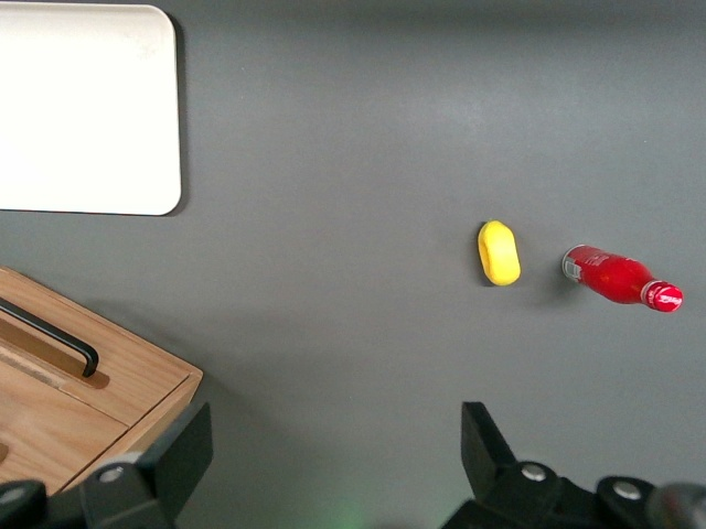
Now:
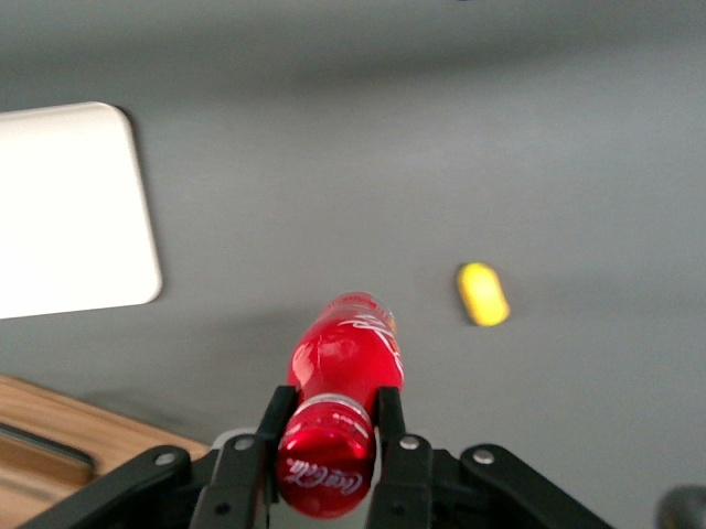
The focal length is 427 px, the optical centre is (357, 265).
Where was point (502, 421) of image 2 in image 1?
[497, 387]
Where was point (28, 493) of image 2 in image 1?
[26, 372]
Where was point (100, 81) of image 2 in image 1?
out of view
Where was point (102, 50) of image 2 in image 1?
out of view
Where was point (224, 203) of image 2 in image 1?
[257, 126]
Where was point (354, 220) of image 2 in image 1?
[383, 163]
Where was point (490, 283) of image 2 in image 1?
[509, 242]
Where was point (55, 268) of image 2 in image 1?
[79, 167]
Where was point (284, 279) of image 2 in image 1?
[304, 211]
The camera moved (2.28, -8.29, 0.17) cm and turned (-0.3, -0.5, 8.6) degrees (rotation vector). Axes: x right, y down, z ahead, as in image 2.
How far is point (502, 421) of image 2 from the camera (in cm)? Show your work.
Match in image 1: (497, 387)
Lens distortion: small
Without the rotation = (497, 387) rotated by (0.3, 0.5, -8.6) degrees = (517, 362)
Parallax in y = 362 - 421 = -59 px
Pixels from centre = 362 - 265 = 97 px
Depth = (focal length · move down - pixels from centre · move ahead) / parallax = (427 · (-8.29) - 97 · 0.17) / (-59) = (-3539.83 - 16.49) / (-59) = -3556.32 / (-59) = 60.3 cm
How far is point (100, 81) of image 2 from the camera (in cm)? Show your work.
Match in image 1: out of view, so can't triangulate
Depth ≈ 53.7 cm
